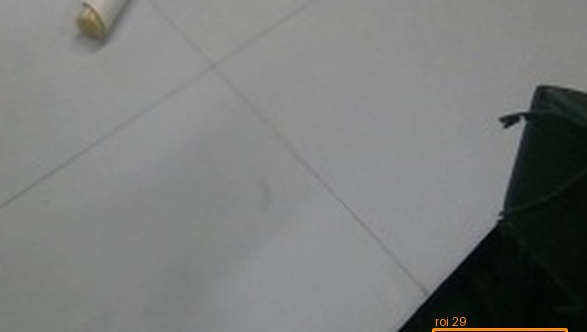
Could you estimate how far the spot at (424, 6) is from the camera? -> Around 25.4 centimeters.
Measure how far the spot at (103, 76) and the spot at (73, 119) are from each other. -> Looks like 2.0 centimeters.
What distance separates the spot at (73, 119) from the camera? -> Roughly 18.4 centimeters.
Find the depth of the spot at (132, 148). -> Depth: 18.6 centimeters.
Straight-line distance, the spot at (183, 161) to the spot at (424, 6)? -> approx 12.8 centimeters
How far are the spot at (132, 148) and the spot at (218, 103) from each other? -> About 3.6 centimeters, straight-line.
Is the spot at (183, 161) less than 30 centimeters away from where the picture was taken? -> yes
